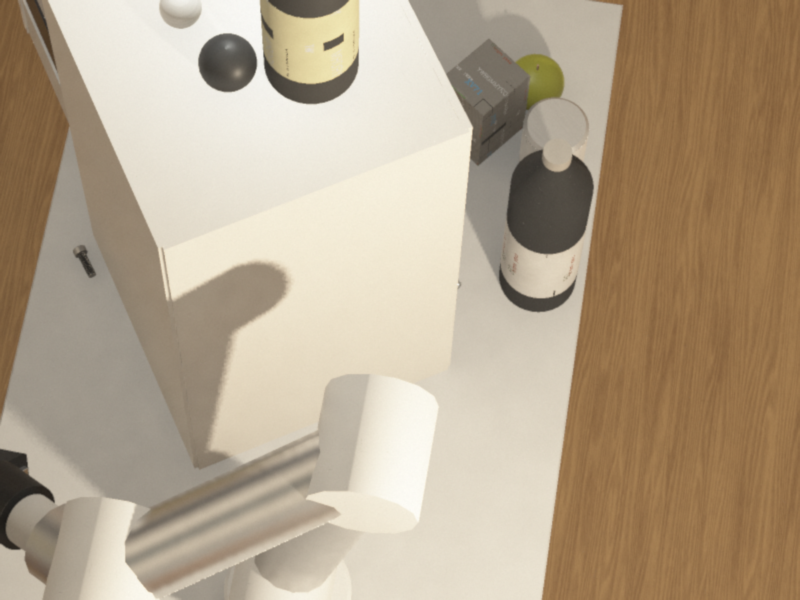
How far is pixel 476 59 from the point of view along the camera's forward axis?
2.83 m

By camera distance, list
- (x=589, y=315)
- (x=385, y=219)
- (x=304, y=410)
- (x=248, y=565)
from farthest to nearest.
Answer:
(x=589, y=315), (x=304, y=410), (x=248, y=565), (x=385, y=219)

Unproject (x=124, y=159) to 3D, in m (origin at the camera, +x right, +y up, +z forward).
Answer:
(-0.249, 0.127, 2.273)

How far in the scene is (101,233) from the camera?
2757mm

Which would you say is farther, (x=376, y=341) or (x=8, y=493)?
(x=376, y=341)

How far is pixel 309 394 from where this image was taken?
106.29 inches

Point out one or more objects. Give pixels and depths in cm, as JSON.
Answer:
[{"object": "box", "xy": [490, 97], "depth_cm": 281.2}, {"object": "bottle", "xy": [545, 227], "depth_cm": 264.1}]

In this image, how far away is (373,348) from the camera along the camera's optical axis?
2.66 meters

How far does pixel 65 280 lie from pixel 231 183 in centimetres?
63.1

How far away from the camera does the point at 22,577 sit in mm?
2706

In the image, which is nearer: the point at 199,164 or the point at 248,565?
the point at 199,164

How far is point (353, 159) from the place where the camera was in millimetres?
2278

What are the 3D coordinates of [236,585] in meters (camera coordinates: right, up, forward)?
(-0.167, -0.292, 2.567)

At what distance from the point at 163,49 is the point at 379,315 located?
16.29 inches

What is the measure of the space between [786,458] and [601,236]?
1.474 feet

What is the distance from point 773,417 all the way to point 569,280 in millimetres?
1061

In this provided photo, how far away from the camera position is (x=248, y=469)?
2244mm

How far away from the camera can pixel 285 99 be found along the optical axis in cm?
230.2
